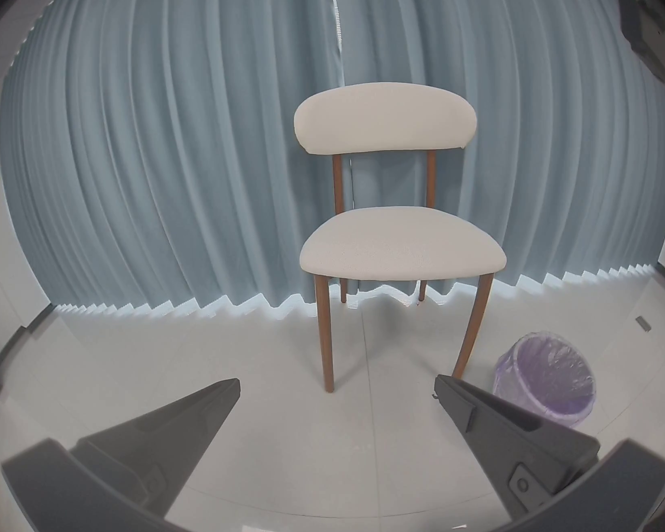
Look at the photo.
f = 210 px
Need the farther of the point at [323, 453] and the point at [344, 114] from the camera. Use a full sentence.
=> For the point at [323, 453] versus the point at [344, 114], the deeper object is the point at [344, 114].
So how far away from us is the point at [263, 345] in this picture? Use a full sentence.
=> From where the picture was taken, the point at [263, 345] is about 74.5 cm away.
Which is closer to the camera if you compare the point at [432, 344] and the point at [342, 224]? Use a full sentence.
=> The point at [432, 344] and the point at [342, 224] differ in depth, and the closer of them is the point at [342, 224].
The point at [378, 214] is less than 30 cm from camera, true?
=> No
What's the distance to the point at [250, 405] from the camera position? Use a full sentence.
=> From the viewpoint of this photo, the point at [250, 405] is 53.6 cm away.
